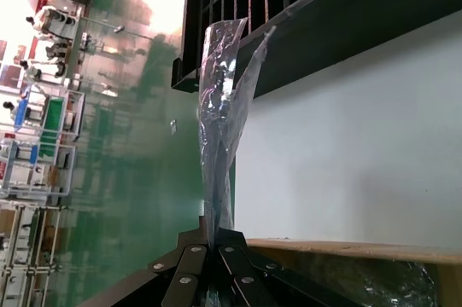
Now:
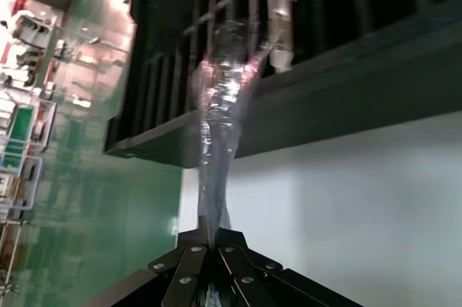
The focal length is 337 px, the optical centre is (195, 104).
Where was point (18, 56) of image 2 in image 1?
[48, 48]
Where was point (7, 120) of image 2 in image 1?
[40, 112]
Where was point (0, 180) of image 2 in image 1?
[37, 169]
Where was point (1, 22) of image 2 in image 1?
[27, 18]
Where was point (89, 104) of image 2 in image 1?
[116, 93]
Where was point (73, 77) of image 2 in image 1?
[98, 68]
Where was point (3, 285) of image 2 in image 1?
[48, 265]
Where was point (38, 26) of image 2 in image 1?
[65, 17]
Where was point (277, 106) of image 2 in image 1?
[333, 8]
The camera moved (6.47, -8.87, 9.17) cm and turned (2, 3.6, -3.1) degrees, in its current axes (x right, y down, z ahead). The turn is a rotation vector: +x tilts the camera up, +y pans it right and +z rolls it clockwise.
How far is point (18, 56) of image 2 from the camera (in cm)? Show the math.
In image 1: (48, 48)
Lens distortion: small
Without the rotation = (48, 48) rotated by (-2, -3.6, 3.1) degrees = (26, 50)
Parallax in x = 26 − 18 = 8 px, too small to triangulate
Depth ≈ 442.6 cm
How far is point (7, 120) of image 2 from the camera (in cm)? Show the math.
In image 1: (40, 112)
Lens distortion: small
Without the rotation = (40, 112) rotated by (-2, -3.6, 3.1) degrees = (13, 115)
Parallax in x = 13 − 7 = 6 px, too small to triangulate
Depth ≈ 581.6 cm
